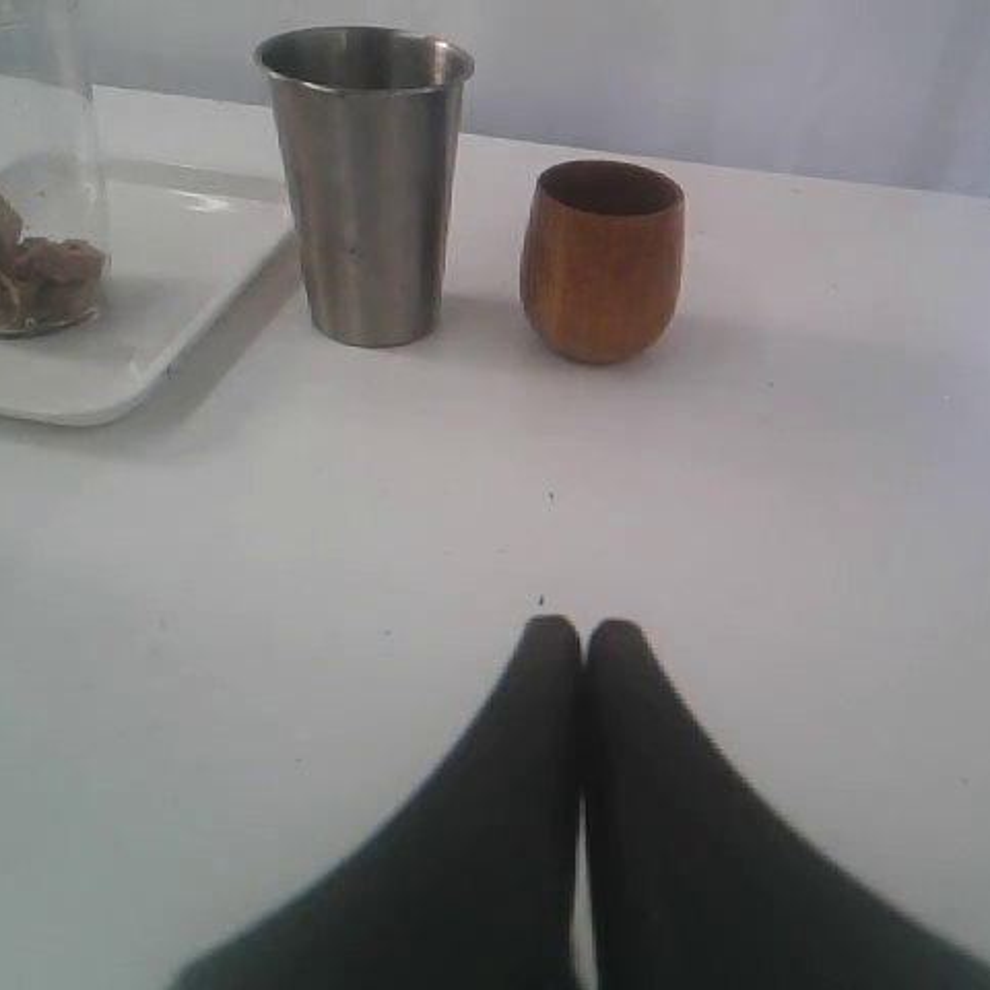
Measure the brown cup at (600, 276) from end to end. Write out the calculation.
Actual size ≈ 10.1 cm
Edge pixels: (592, 362), (612, 161)
Size in pixels = sqrt((612 - 592)^2 + (362 - 161)^2) = 202 px
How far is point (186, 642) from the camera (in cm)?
33.0
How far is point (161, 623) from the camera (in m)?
0.336
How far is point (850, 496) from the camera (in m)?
0.423
